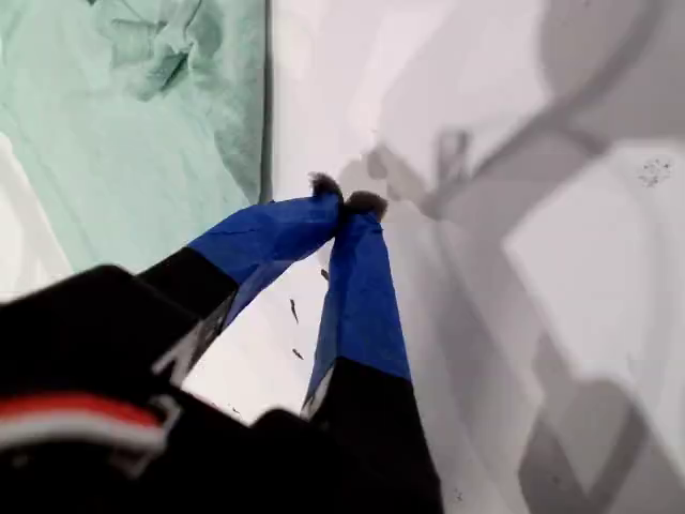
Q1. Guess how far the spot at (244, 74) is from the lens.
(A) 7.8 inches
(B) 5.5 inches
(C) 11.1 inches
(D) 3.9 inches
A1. A

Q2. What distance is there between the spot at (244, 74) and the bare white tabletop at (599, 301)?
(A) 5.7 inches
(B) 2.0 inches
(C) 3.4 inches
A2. A

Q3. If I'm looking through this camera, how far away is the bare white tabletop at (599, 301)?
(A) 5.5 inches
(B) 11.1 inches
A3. A

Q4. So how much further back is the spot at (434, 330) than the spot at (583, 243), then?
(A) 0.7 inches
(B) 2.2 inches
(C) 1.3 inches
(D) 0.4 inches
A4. C

